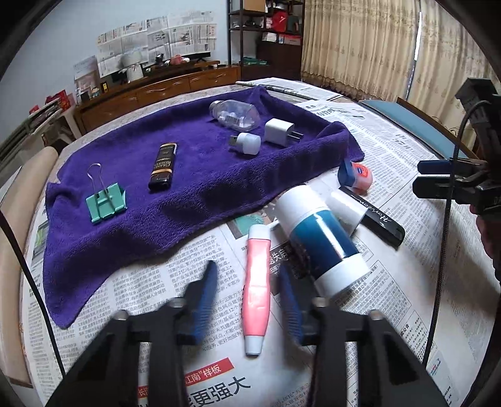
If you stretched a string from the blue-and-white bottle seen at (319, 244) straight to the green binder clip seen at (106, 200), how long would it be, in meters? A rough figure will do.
0.18 meters

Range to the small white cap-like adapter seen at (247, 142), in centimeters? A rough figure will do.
19 centimeters

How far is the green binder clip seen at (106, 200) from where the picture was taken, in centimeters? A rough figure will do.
15 centimeters

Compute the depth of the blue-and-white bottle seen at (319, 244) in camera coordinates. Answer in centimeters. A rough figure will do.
10 centimeters

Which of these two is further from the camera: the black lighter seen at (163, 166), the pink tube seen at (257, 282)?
the black lighter

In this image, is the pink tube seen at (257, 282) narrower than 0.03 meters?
yes

